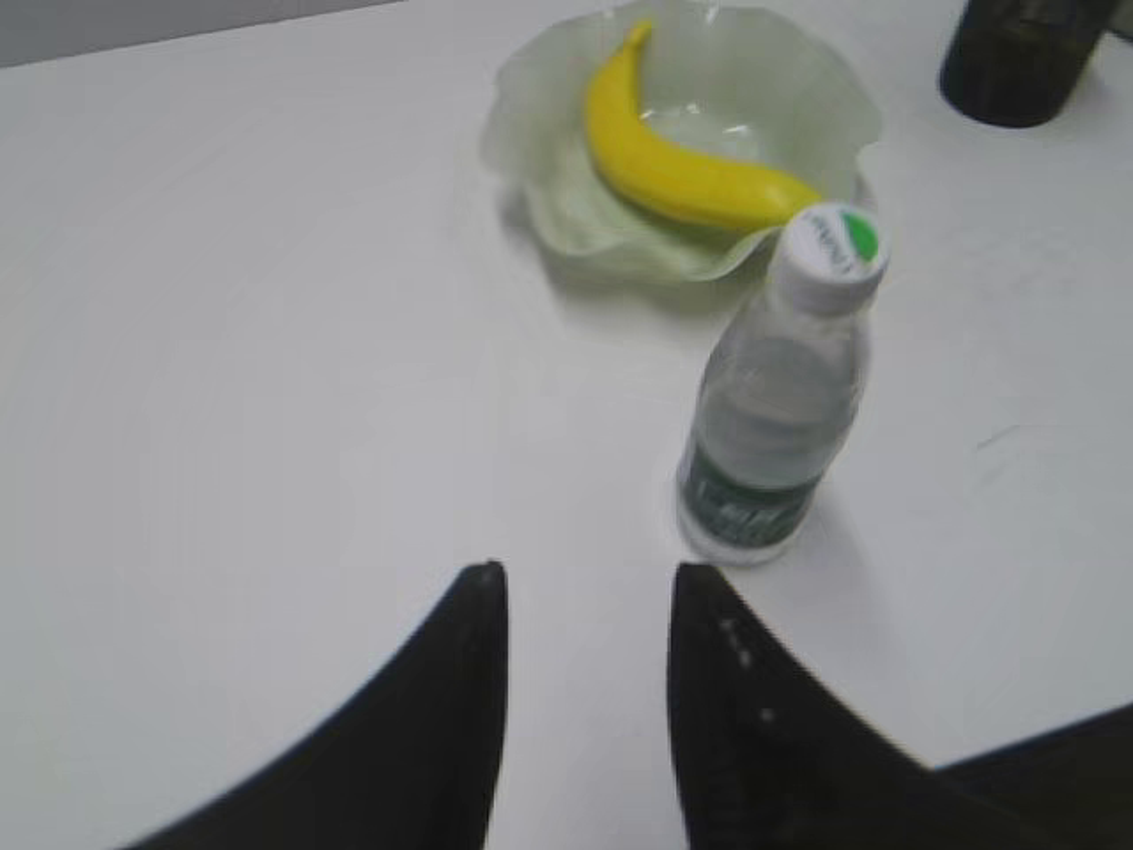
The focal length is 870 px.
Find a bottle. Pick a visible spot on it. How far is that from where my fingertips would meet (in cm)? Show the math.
Where the fingertips would meet: at (586, 649), depth ≈ 12.0 cm
Bottle: at (785, 372), depth ≈ 27.4 cm
Ahead = object depth − fingertip depth = 27.4 − 12.0 = 15.4 cm
Right of the fingertips ≈ 6.6 cm
Down from the fingertips ≈ -4.1 cm
Distance = √(ahead² + right² + down²) = √(15.4² + 6.6² + (-4.1)²) = 17.2 cm
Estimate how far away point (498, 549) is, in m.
0.385
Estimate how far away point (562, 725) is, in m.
0.342
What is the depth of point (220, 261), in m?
0.491
